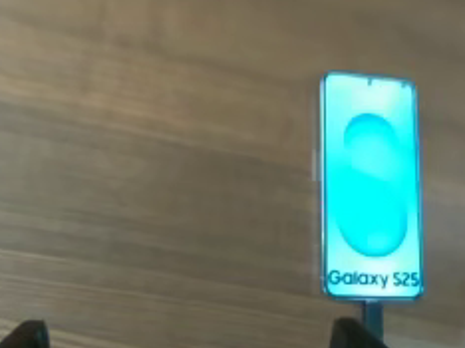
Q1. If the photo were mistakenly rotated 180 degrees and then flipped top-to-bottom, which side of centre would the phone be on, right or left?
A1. left

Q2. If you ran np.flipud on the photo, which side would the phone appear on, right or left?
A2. right

